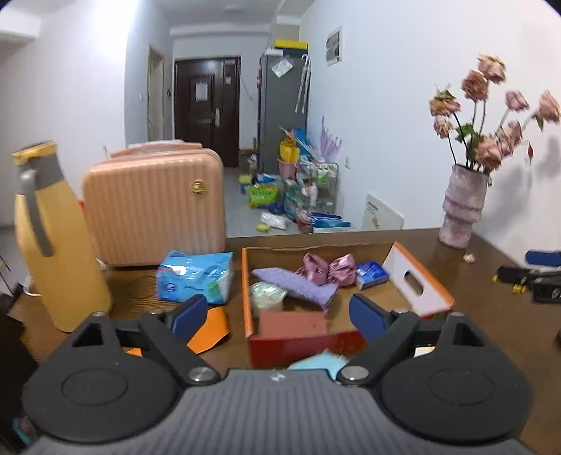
The camera sees the surface at 59,270 at a depth of 11 inches.
The surface at 305,208 lies at roughly 90 inches from the camera.
Measured from the camera, the farther of the surface at 439,180 and the surface at 145,164 is the surface at 439,180.
The range from the camera to the surface at 313,243 is 26 inches.
The depth at the surface at 471,238 is 28 inches.
The estimated depth of the surface at 317,187 from the camera is 81 inches.
